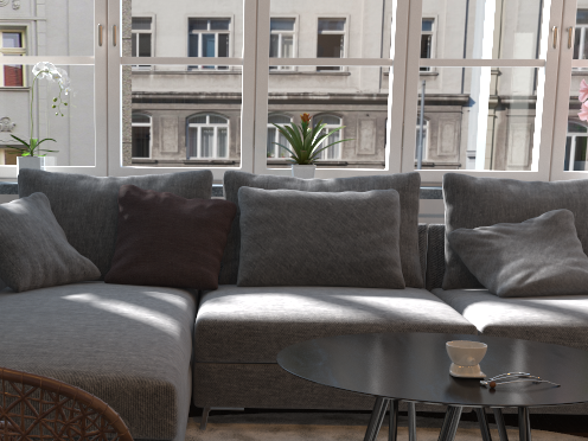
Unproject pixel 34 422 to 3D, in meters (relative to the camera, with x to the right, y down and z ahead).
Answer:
(-0.31, 0.24, 1.22)

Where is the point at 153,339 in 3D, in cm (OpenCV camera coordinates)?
(-40, 34, 298)

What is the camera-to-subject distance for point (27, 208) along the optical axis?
412cm

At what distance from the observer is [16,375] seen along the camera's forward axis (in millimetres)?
1209

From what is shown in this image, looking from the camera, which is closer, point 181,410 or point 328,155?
point 181,410

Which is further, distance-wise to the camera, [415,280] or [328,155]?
[328,155]

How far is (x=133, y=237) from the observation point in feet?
13.7

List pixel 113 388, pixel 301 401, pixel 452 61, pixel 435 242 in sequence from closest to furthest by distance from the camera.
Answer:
pixel 113 388 < pixel 301 401 < pixel 435 242 < pixel 452 61

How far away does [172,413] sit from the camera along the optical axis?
2.55 meters

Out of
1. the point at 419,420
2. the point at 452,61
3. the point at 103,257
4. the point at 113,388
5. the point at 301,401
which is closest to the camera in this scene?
the point at 113,388

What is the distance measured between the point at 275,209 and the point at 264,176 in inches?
10.8

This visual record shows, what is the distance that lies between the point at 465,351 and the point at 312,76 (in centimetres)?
5755

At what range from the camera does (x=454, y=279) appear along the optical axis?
14.3 ft

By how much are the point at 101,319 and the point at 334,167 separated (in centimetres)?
5602

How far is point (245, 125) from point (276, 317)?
5.34 ft

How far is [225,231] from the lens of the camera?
4.26 metres

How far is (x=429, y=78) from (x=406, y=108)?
5350 centimetres

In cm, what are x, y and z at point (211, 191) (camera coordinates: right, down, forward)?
(-35, -12, 445)

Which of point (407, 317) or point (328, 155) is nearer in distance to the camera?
point (407, 317)

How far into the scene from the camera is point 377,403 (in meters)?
2.53

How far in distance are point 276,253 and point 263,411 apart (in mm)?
645

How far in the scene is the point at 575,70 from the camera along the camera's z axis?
175ft

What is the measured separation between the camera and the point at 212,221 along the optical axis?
4.23 m
